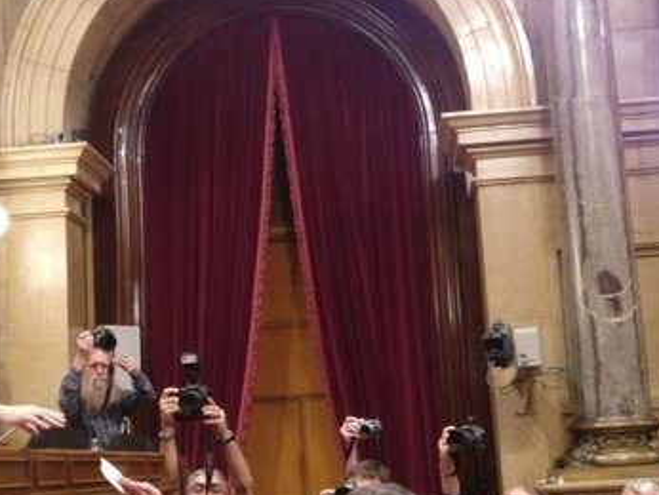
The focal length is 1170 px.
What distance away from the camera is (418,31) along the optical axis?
809 cm

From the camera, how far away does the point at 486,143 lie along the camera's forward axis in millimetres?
6822

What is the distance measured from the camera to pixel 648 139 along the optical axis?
680cm

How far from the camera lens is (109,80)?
26.8ft

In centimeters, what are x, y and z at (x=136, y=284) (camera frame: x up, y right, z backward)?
(-25, -130, -784)

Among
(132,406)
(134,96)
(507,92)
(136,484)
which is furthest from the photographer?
(134,96)

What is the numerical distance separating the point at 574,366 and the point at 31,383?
10.2 feet

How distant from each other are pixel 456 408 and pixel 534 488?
1369 mm

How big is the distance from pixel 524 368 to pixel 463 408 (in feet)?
3.63

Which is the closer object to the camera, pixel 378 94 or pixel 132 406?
pixel 132 406

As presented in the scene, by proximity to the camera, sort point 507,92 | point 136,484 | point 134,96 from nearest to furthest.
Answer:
point 136,484 < point 507,92 < point 134,96

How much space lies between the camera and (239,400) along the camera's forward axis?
297 inches

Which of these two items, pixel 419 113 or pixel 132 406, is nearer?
pixel 132 406

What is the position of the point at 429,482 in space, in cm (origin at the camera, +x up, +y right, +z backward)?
(-147, 62, -732)

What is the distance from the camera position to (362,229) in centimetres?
780

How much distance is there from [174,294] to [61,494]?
15.9 ft

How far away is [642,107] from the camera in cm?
679

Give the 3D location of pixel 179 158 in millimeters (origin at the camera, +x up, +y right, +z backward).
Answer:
(614, -1038, -8099)

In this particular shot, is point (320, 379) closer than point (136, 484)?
No

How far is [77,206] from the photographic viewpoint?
24.0 feet

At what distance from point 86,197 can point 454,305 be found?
8.14 feet

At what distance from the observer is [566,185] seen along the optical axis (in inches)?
253

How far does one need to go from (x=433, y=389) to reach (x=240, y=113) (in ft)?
7.63
